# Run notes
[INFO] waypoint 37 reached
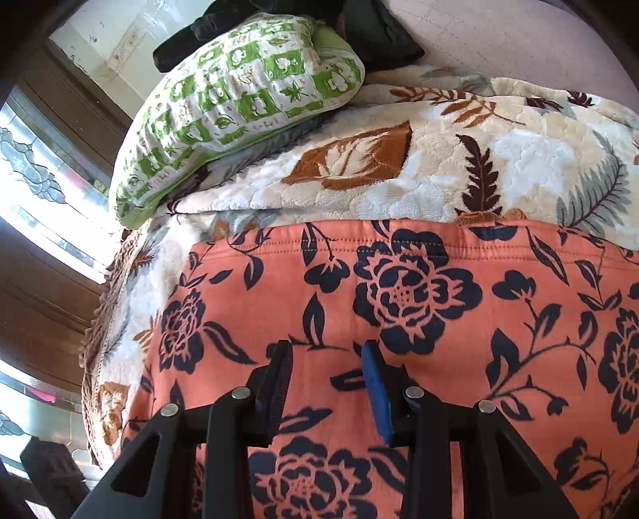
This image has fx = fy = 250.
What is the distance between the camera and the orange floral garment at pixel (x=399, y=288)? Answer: Around 5.3 inches.
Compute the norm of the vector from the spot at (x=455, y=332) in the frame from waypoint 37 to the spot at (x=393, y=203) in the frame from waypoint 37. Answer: About 4.4 inches.
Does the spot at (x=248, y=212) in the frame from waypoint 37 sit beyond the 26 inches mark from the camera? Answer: no
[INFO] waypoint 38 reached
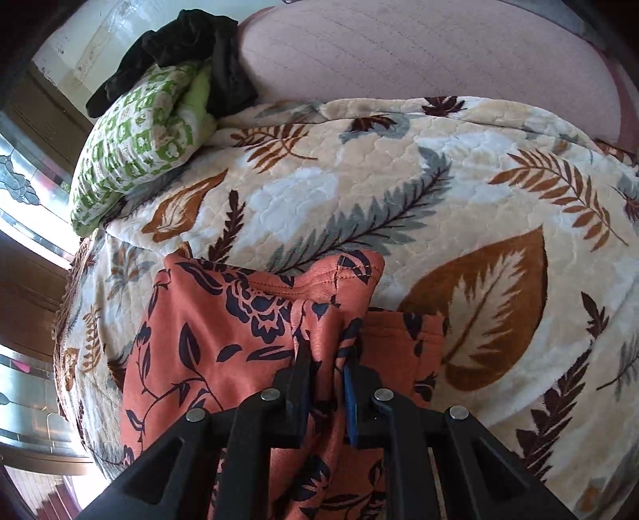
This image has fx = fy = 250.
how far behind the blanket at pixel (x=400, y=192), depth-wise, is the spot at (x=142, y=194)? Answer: 6.3 inches farther.
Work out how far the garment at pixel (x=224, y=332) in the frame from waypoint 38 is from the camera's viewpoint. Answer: About 5.7 inches from the camera.
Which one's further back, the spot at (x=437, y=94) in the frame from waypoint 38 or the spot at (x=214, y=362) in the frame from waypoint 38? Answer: The spot at (x=437, y=94) in the frame from waypoint 38 is more distant.
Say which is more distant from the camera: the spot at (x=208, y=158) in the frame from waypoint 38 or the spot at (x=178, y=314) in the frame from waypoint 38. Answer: The spot at (x=208, y=158) in the frame from waypoint 38 is further.
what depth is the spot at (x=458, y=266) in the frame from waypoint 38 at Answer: About 7.2 inches from the camera.
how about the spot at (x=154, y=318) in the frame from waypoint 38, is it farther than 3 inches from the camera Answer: yes
